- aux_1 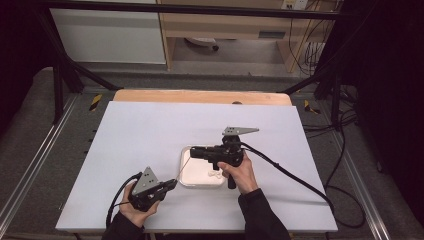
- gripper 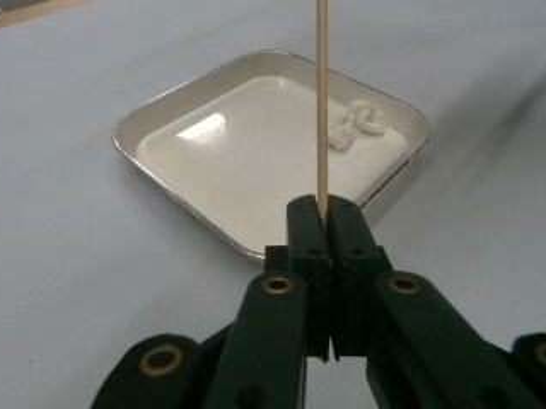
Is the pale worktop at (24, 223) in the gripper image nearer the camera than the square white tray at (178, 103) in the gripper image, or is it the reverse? the pale worktop
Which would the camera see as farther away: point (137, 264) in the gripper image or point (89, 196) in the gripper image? point (89, 196) in the gripper image
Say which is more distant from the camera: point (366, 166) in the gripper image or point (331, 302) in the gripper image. point (366, 166) in the gripper image
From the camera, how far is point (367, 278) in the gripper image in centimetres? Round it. around 8 centimeters
